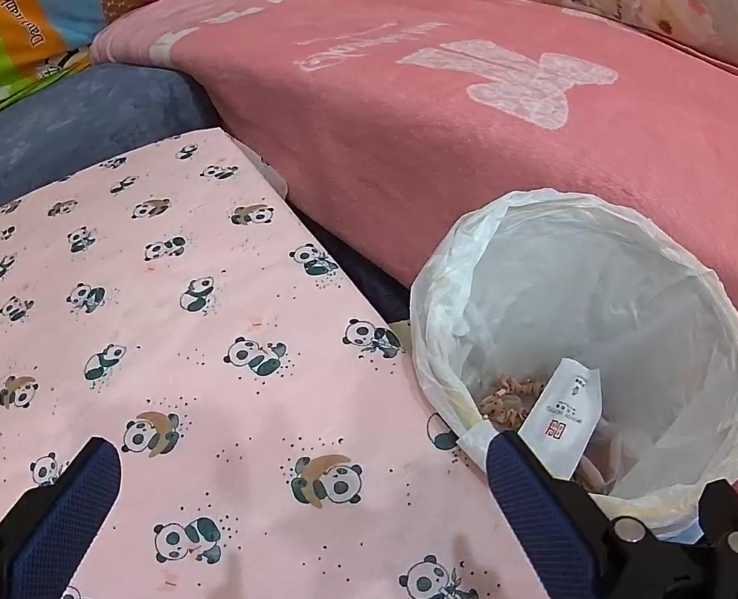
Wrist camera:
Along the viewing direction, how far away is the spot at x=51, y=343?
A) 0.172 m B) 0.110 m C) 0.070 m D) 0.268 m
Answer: D
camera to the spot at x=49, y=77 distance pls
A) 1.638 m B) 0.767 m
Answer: B
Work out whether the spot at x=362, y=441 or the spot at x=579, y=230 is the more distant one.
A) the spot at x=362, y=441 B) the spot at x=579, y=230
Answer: B
